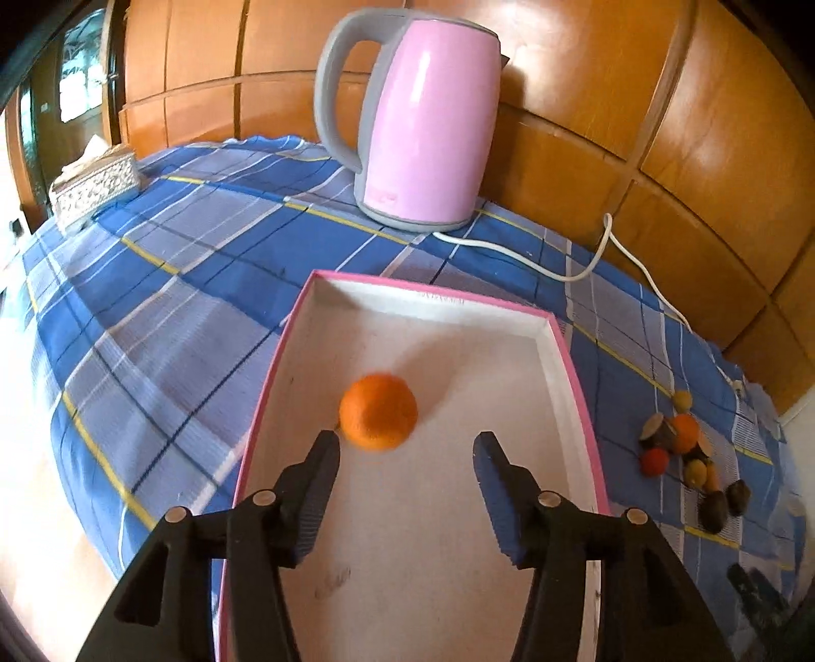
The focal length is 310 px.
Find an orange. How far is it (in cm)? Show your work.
Pixel: (378, 411)
Edge pixels: (338, 411), (418, 411)
Apparent size = 418 − 338 = 80 px
Real size ≈ 4.1 cm
Depth = focal length × real size / apparent size = 310 × 4.1 / 80 = 15.9 cm
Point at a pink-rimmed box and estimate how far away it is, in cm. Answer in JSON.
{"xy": [518, 374], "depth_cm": 21.9}
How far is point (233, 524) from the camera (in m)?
0.06
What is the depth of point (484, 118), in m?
0.24
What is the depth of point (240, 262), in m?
0.25
